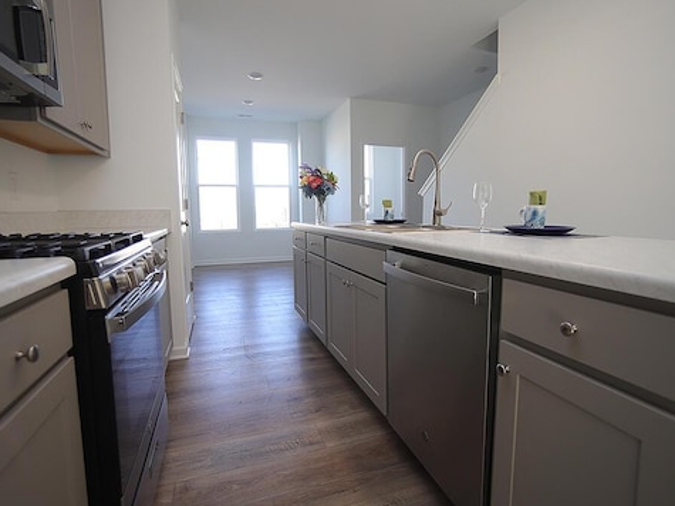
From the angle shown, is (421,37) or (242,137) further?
(242,137)

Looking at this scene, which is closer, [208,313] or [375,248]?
[375,248]

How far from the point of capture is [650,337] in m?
0.58

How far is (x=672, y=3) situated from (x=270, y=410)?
10.9 ft

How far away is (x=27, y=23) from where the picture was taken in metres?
1.18

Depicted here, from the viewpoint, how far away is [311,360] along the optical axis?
2528 millimetres

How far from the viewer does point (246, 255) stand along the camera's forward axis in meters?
7.20

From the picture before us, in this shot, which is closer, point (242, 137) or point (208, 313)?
point (208, 313)

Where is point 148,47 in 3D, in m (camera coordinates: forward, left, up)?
(2.34, 1.20, 1.31)

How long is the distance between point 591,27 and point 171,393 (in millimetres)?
3781

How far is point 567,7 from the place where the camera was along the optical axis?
8.84 ft

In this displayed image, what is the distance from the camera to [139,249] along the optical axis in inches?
52.9

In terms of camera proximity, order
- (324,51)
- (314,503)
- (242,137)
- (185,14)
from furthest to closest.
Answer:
(242,137) → (324,51) → (185,14) → (314,503)

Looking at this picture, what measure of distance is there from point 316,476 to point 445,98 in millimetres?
5804

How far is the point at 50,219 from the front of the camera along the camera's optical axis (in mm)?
2149

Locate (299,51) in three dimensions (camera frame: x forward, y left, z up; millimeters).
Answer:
(4027, 416, 2267)

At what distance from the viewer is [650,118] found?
2.20 meters

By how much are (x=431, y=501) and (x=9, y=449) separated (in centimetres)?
124

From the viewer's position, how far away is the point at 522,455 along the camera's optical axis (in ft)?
2.81

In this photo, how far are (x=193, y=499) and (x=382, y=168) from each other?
6486mm

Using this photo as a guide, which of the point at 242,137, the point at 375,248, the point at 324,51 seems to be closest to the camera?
the point at 375,248

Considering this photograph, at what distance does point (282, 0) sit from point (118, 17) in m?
1.37

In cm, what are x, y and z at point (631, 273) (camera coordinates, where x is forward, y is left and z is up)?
(58, -50, -3)
